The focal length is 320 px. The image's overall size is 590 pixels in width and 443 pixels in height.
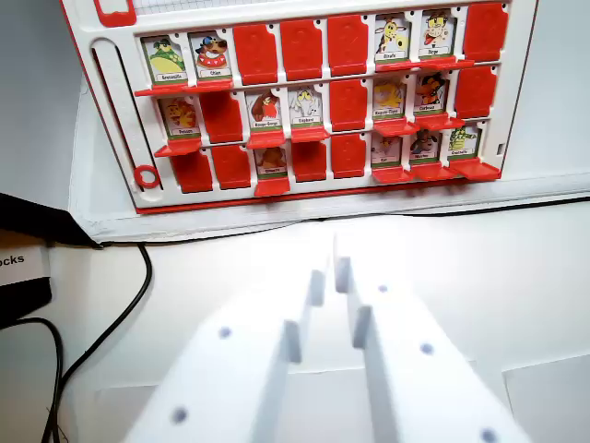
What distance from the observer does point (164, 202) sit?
272 mm

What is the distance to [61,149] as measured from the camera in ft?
0.91

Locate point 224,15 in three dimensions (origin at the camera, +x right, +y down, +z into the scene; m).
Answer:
(-0.047, -0.127, 0.210)

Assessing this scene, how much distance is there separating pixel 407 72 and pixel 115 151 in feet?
0.75

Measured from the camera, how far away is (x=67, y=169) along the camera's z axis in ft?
0.93

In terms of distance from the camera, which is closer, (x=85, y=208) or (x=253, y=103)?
(x=253, y=103)

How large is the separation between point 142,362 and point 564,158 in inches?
15.52

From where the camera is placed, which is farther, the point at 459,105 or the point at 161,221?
the point at 161,221

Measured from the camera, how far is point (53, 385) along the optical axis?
0.25m

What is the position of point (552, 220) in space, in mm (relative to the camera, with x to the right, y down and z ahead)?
(229, 9, 285)

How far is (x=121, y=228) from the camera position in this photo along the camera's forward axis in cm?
27.9

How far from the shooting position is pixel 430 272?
0.27m

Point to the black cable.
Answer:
(129, 305)

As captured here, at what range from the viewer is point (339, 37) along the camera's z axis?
221mm

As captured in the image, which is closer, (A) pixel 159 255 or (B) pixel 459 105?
(B) pixel 459 105

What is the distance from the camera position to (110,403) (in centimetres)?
24.4

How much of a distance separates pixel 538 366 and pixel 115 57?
0.39 metres

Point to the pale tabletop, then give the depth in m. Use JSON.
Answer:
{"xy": [516, 277], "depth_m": 0.271}

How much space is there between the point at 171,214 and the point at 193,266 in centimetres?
4.9
